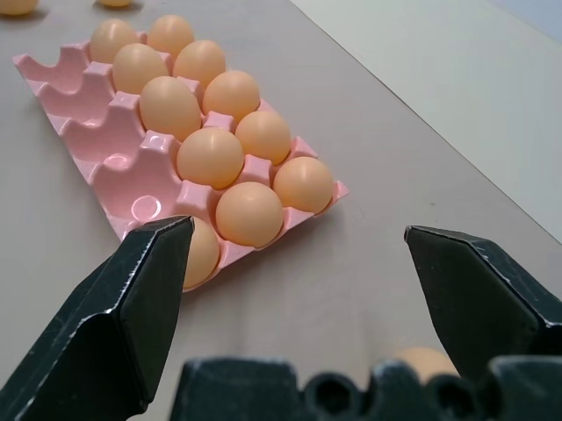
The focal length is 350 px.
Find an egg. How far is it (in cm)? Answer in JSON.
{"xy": [248, 215], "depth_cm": 19.3}
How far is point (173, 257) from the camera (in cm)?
8.3
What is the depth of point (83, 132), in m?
0.215
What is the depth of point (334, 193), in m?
0.231
